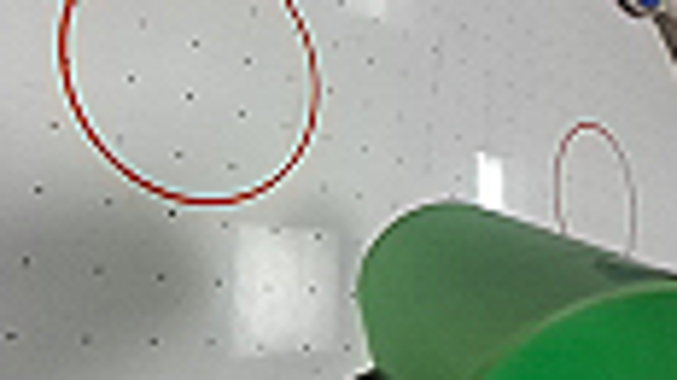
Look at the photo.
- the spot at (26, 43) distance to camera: 7.4 inches
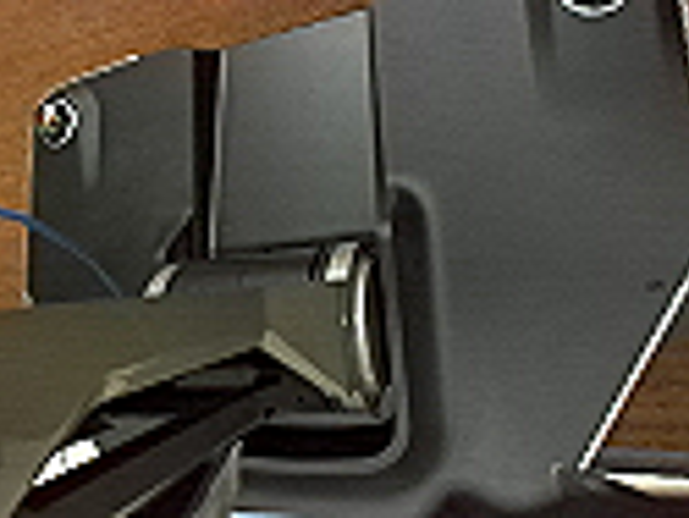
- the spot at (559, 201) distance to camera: 15.1 inches
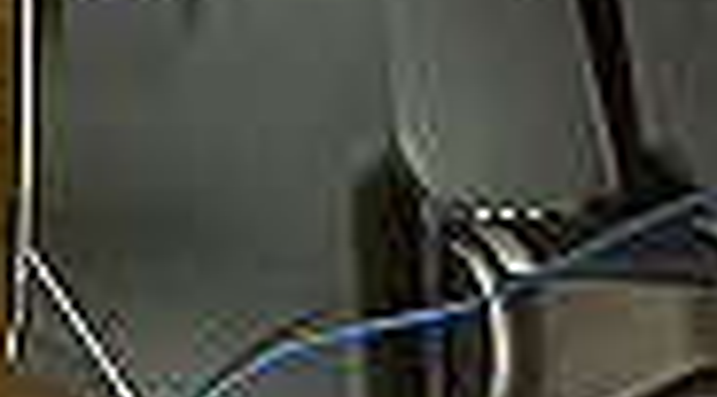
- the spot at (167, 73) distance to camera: 16.4 inches
